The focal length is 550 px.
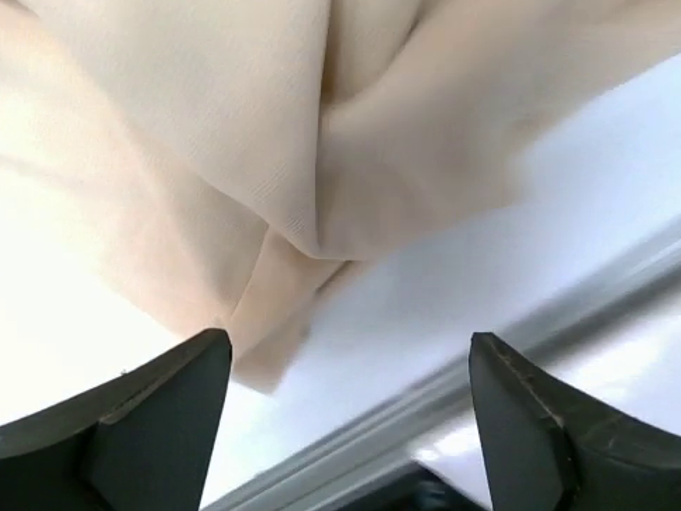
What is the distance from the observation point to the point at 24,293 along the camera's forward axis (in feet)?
0.697

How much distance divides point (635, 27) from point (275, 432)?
221 mm

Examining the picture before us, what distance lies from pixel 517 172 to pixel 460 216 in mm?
24

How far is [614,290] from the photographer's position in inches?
8.72

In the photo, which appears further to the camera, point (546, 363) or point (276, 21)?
point (546, 363)

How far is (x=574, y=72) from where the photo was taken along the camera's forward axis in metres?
0.167

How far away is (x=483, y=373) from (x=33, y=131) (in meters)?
0.151

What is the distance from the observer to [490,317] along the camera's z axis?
0.746ft

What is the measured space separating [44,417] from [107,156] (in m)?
0.108

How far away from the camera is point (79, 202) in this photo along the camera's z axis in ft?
0.620

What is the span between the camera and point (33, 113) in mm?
171

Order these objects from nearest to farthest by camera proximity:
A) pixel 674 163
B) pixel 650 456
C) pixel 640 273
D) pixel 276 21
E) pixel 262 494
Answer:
pixel 650 456
pixel 276 21
pixel 674 163
pixel 640 273
pixel 262 494

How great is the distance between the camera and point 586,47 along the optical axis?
0.533 feet

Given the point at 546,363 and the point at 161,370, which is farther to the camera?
the point at 546,363

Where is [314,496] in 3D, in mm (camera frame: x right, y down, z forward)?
(-14, 133, 300)

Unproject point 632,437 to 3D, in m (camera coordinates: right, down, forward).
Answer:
(0.041, 0.025, 0.074)

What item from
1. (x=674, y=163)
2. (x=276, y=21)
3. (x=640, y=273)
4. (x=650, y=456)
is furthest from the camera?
(x=640, y=273)

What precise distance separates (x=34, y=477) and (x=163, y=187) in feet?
0.421

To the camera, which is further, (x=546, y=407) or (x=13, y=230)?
(x=13, y=230)

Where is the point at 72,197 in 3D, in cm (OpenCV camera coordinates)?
(-8.9, -1.9, 18.8)

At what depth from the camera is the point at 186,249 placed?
0.200 m

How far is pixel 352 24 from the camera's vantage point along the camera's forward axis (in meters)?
0.154

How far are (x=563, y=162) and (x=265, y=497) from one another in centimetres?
23.3
